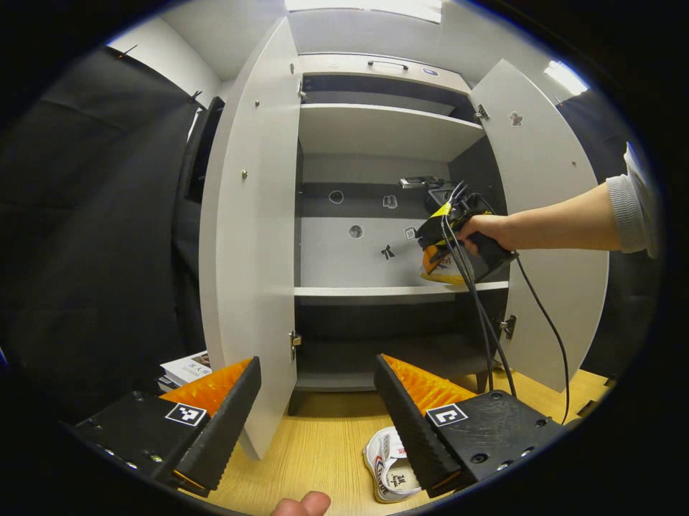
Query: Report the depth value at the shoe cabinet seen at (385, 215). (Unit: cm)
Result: Roughly 65.3cm
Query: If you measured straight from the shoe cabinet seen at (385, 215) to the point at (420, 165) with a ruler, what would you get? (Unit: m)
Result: Roughly 0.234m
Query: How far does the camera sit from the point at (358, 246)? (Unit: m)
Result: Roughly 0.651m
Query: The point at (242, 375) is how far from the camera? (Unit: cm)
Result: Roughly 11.1cm
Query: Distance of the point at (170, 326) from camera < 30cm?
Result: No
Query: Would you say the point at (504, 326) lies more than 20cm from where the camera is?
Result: Yes
